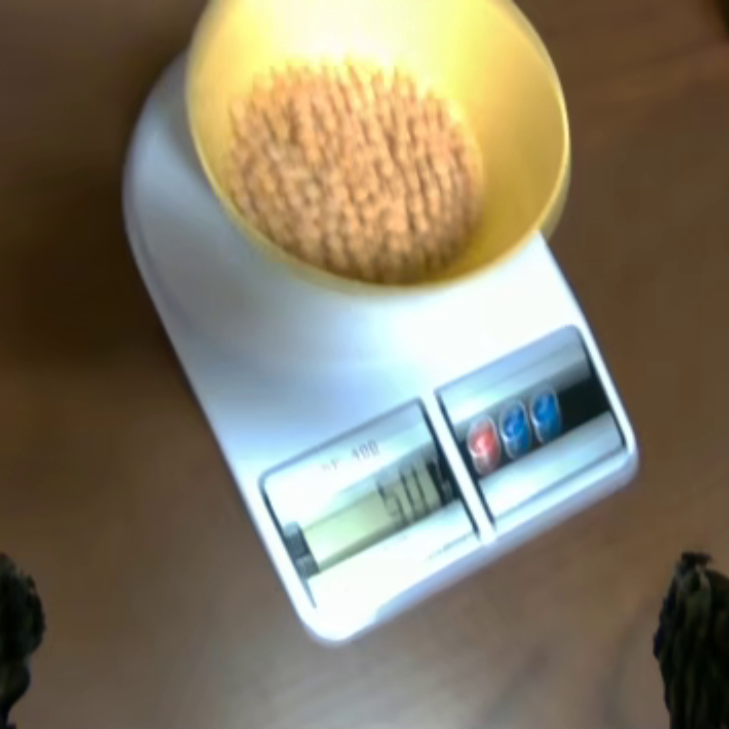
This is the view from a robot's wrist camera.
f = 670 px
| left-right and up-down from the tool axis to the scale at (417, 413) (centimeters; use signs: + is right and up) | [2.3, -5.2] |
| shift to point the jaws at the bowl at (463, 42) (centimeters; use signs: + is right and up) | [3.7, 7.3] |
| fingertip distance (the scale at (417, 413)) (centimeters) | 15.7 |
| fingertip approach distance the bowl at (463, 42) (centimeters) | 18.7 |
